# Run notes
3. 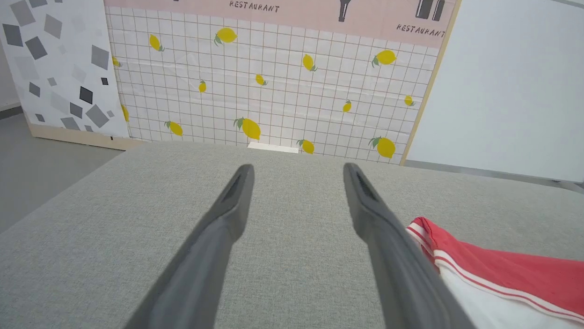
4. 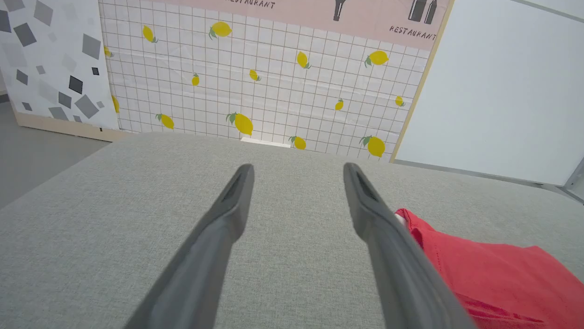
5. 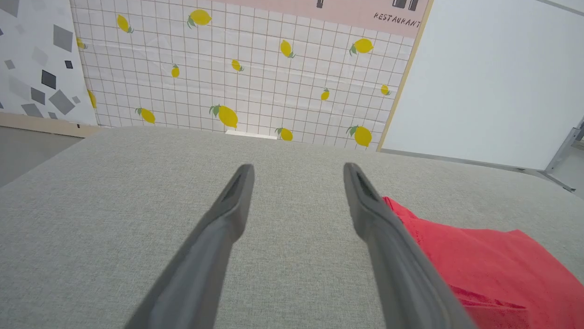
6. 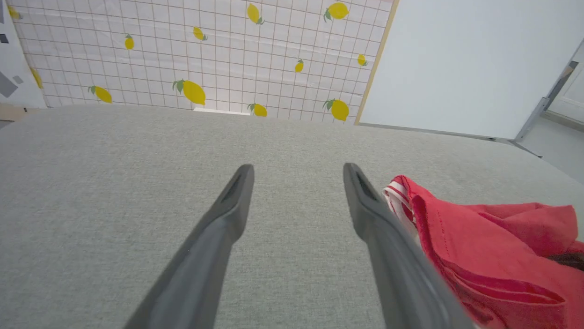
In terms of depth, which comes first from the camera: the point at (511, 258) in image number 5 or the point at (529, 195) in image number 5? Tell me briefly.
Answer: It looks like the point at (511, 258) in image number 5 is nearer.
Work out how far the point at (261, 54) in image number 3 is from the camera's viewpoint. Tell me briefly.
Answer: The camera is 84.2 centimetres from the point at (261, 54) in image number 3.
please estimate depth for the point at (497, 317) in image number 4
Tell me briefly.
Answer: The camera is 17.8 centimetres from the point at (497, 317) in image number 4.
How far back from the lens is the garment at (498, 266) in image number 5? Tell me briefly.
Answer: The depth is 22.1 centimetres.
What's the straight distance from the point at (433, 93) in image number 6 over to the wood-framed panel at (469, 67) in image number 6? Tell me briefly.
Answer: Looks like 19.9 centimetres.
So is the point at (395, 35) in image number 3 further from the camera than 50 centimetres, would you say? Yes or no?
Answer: Yes
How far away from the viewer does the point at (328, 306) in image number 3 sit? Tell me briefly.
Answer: The depth is 21.4 centimetres.
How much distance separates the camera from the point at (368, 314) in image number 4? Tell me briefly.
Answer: Roughly 21.1 centimetres from the viewpoint.
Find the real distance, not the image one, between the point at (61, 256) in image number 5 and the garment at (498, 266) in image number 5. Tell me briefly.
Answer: ~42.0 centimetres
